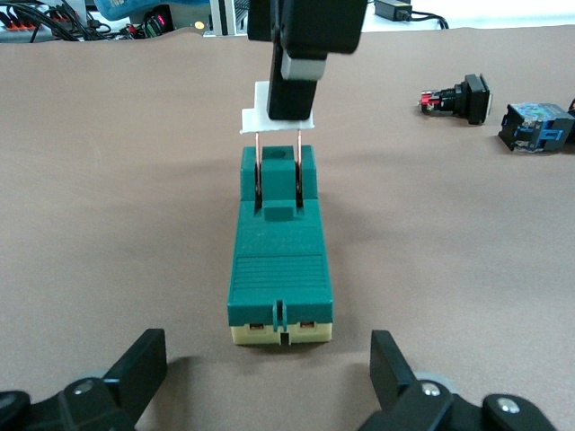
The distance between the lens and pixel (118,373) is 116 mm.
The distance between the lens and pixel (190,307) is 170 mm.
The distance between the lens and pixel (495,136) is 310 mm.
The distance between the lens and pixel (278,340) is 149 mm.
The distance between the lens and pixel (218,315) is 166 mm.
The distance between the lens and pixel (39,319) is 165 mm.
Looking through the camera, pixel (519,141) is about 283 mm away.
